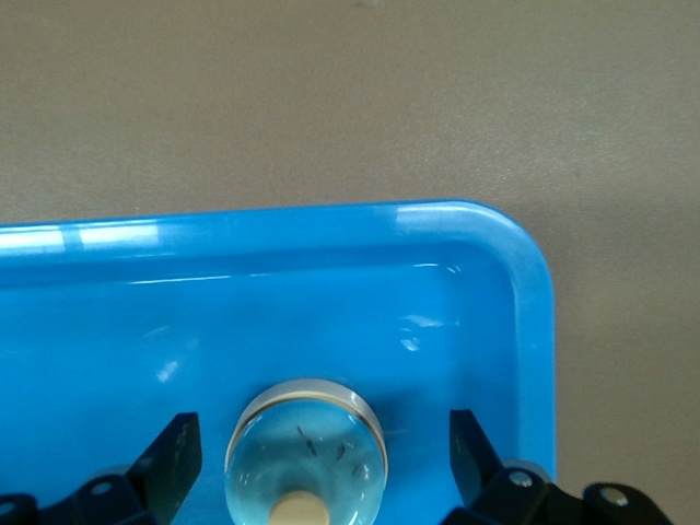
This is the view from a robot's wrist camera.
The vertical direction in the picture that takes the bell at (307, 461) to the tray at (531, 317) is up.
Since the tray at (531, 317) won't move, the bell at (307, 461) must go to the right in the image to meet it.
